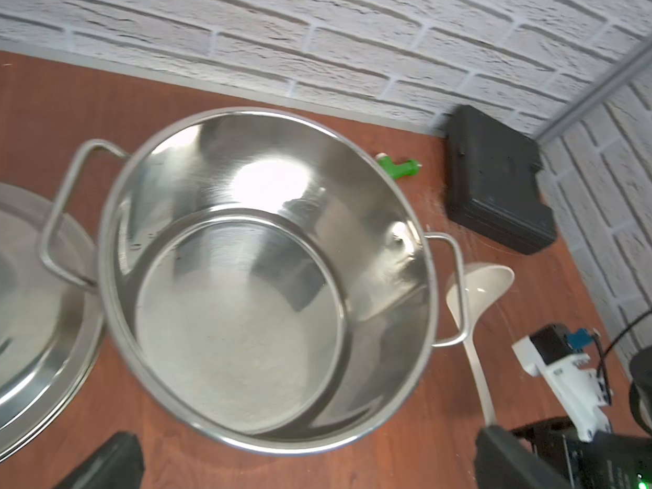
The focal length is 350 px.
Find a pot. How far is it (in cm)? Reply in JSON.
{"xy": [264, 282], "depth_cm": 42.0}
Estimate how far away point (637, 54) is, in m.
0.631
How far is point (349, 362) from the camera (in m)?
0.392
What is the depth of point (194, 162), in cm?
32.9
